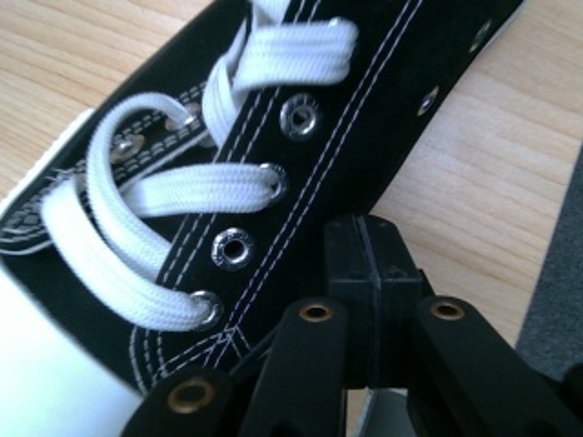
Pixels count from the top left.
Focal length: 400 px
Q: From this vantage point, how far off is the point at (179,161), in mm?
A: About 118 mm from the camera.
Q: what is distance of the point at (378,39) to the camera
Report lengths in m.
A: Maybe 0.106 m.
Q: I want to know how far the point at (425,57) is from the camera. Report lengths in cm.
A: Around 11.5 cm.
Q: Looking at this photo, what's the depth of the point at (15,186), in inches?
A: That's 5.8 in.
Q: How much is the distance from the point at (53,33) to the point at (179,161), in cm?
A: Somewhere around 8.8 cm.
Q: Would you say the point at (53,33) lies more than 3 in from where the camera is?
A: Yes
